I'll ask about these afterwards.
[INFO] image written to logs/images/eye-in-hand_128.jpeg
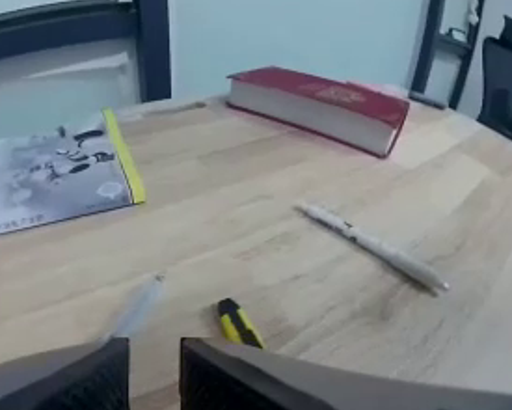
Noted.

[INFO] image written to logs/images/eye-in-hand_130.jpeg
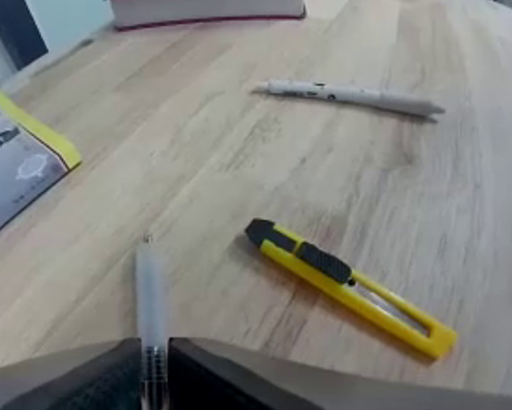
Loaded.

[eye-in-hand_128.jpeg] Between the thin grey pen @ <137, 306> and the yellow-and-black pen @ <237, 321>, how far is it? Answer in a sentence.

They're about 66 millimetres apart.

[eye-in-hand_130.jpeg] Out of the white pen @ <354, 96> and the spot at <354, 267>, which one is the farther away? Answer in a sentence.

My answer is the white pen @ <354, 96>.

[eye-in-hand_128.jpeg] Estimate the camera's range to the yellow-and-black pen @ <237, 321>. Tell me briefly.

About 166 millimetres.

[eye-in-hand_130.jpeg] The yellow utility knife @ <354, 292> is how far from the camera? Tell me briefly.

Looks like 122 millimetres.

